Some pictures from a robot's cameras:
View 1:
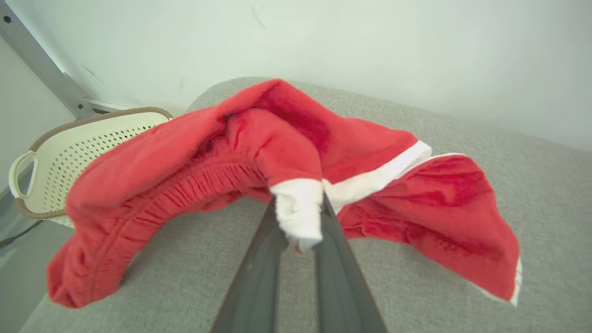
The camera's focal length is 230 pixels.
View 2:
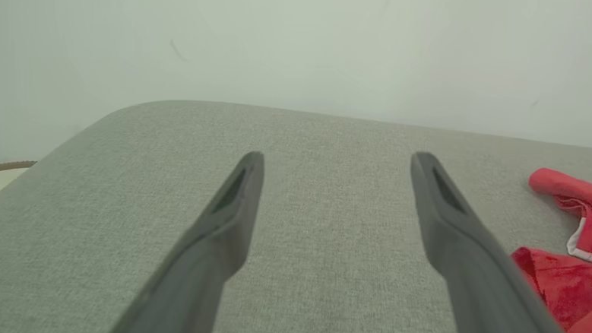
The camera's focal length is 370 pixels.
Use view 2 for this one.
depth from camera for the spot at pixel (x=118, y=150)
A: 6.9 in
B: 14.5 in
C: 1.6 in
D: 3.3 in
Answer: B
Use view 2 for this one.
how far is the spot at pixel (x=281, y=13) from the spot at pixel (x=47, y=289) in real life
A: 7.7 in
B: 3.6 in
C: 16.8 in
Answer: C
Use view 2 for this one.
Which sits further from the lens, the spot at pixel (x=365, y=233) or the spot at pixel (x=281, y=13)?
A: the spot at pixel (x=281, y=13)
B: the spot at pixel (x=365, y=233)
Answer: A
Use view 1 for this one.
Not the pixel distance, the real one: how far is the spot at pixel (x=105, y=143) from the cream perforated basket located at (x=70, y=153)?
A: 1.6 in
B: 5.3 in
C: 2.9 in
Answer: C
